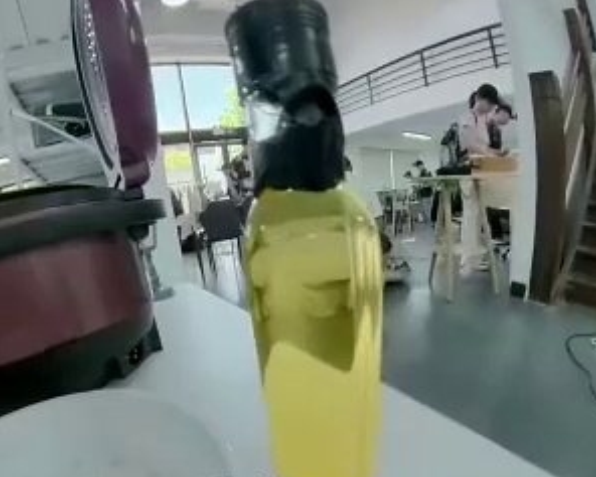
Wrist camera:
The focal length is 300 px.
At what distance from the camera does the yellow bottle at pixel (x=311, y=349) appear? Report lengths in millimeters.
Looks like 93mm.
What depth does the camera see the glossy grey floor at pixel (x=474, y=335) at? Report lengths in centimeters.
I'd say 136.1cm.
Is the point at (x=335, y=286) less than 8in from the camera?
yes
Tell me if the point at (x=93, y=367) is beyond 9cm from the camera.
yes
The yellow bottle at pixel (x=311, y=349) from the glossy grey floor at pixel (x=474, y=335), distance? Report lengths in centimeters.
Just about 158.2cm.
